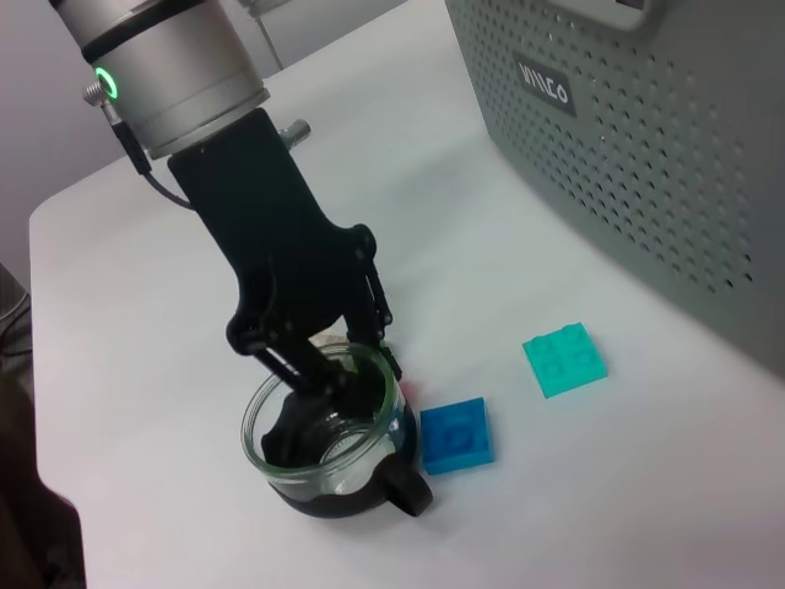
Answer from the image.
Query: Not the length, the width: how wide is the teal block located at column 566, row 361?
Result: 3.1 cm
